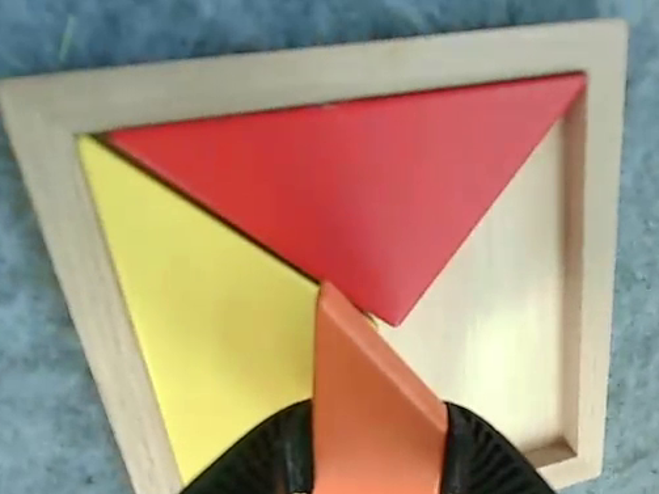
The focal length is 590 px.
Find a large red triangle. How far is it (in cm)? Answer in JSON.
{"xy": [367, 193], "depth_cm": 12.2}
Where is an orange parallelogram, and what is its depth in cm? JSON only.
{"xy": [372, 482], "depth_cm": 11.8}
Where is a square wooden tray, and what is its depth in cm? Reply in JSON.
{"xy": [51, 258], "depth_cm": 10.9}
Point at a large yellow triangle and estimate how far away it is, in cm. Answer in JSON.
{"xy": [210, 337], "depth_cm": 12.4}
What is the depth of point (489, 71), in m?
0.123
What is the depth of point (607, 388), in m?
0.177
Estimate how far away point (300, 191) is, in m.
0.118
